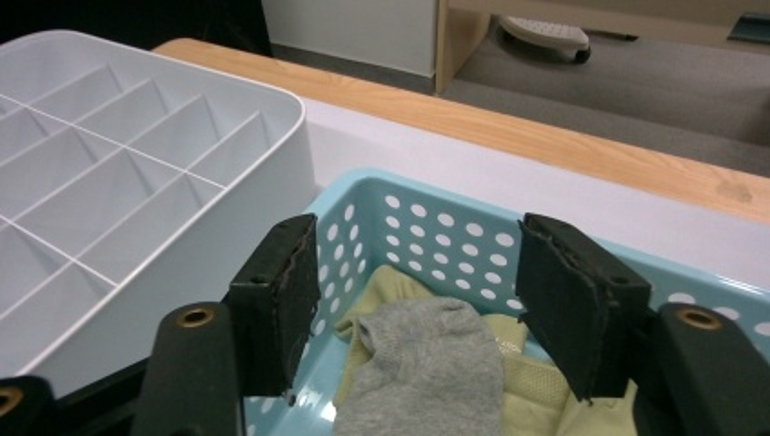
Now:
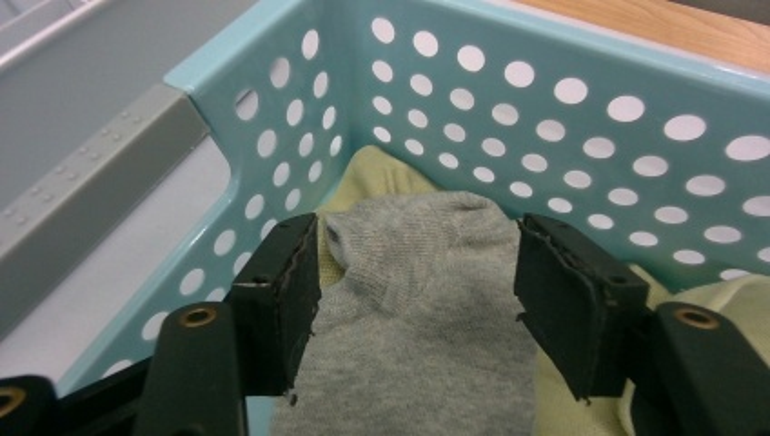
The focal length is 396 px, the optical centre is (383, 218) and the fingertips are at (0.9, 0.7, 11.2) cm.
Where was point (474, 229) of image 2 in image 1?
[456, 323]
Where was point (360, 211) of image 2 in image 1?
[380, 312]
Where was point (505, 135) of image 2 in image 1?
[472, 261]
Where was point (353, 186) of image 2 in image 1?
[374, 294]
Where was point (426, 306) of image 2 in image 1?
[426, 376]
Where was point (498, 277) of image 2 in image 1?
[472, 355]
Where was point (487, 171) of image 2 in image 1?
[464, 282]
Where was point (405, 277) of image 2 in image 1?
[412, 356]
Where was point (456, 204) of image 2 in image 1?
[444, 306]
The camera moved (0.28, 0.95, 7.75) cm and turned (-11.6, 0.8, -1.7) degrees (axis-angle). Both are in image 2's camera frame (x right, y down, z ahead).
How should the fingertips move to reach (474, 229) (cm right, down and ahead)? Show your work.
Same point in image 1: (456, 323)
Lens distortion: small
Without the rotation = (456, 323) rotated by (11.6, -0.8, 1.7) degrees = (446, 242)
Parallax in x = 446 − 474 = -28 px
Pixels from centre = 446 − 383 = 63 px
Depth = (focal length × move right − pixels from centre × move ahead) ÷ parallax = (396 × 0.28 − 63 × 7.75) ÷ (-28) = (110.88 − 488.25) ÷ (-28) = -377.37 ÷ (-28) = 13.5 cm
Right of the camera = (x − centre x) × depth ÷ focal length = (474 − 383) × 13.5 ÷ 396 = 3.1 cm
Down from the camera = (y − centre y) × depth ÷ focal length = (229 − 218) × 13.5 ÷ 396 = 0.4 cm
Offset = (right, down, depth) − fingertips = (3.1, 0.4, 13.5) − (0.9, 0.7, 11.2) = (2.2, -0.3, 2.3) cm
If I closed now, would that point be between the fingertips? no
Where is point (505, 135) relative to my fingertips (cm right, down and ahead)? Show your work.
Same point in image 1: (472, 261)
Lens distortion: small
Without the rotation = (472, 261) rotated by (11.6, -0.8, 1.7) degrees = (466, 183)
Parallax in y = 183 − 135 = 48 px
Pixels from centre = 183 − 218 = -35 px
Depth = (focal length × move down − pixels from centre × move ahead) ÷ parallax = (396 × 0.95 − (-35) × 7.75) ÷ 48 = (376.2 − (-271.25)) ÷ 48 = 647.45 ÷ 48 = 13.5 cm
Right of the camera = (x − centre x) × depth ÷ focal length = (505 − 383) × 13.5 ÷ 396 = 4.2 cm
Down from the camera = (y − centre y) × depth ÷ focal length = (135 − 218) × 13.5 ÷ 396 = -2.8 cm
Offset = (right, down, depth) − fingertips = (4.2, -2.8, 13.5) − (0.9, 0.7, 11.2) = (3.3, -3.5, 2.3) cm
If I closed now, would that point be between the fingertips? no
